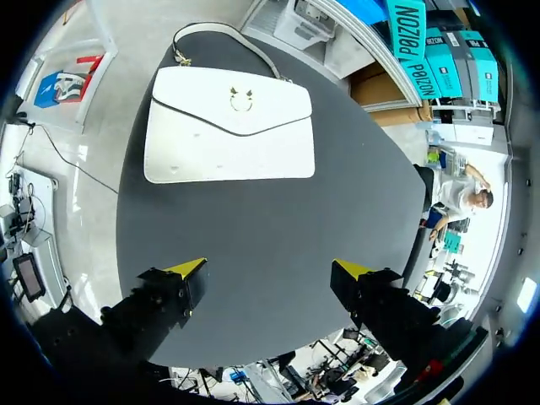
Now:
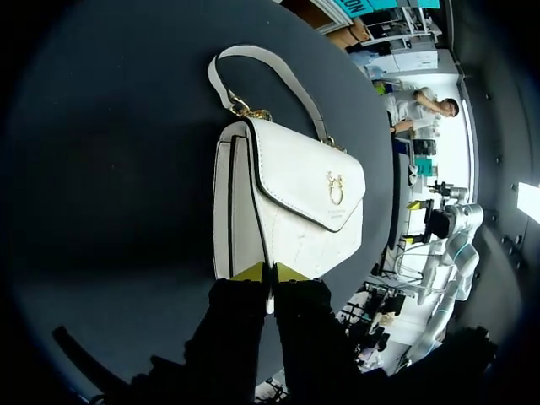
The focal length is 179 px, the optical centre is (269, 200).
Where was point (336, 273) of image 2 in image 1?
hidden
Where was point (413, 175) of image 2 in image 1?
[436, 249]
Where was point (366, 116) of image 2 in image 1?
[401, 204]
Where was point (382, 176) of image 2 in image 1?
[399, 248]
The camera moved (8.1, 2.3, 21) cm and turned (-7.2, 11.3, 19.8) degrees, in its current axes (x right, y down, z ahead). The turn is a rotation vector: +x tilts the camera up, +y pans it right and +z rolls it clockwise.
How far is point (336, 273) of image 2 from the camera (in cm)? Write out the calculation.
In image 1: hidden, so can't triangulate
Depth by eye ~ 32.3 cm
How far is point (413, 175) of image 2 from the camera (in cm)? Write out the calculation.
In image 1: (436, 249)
Lens distortion: too large to triangulate
Depth by eye ~ 162.0 cm
